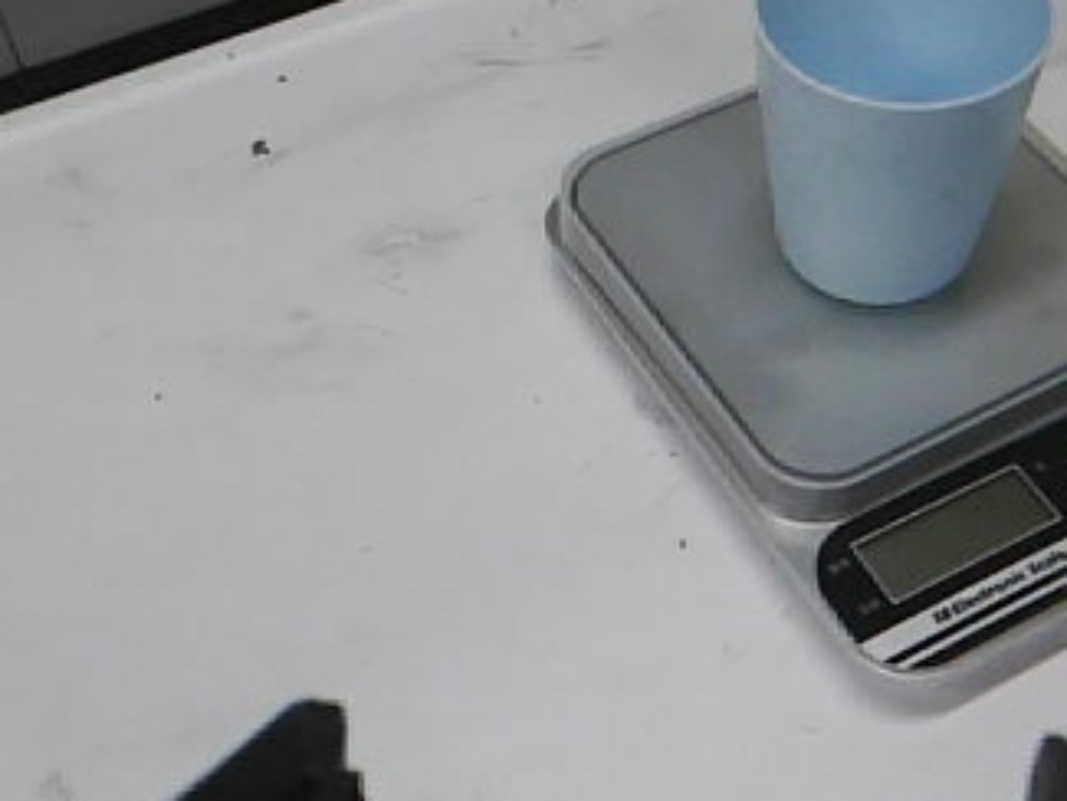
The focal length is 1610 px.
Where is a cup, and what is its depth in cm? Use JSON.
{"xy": [901, 18], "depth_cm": 43.7}
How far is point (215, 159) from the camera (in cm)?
54.0
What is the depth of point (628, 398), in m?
0.478
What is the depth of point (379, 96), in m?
0.560
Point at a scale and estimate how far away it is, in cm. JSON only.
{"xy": [989, 467], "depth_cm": 43.5}
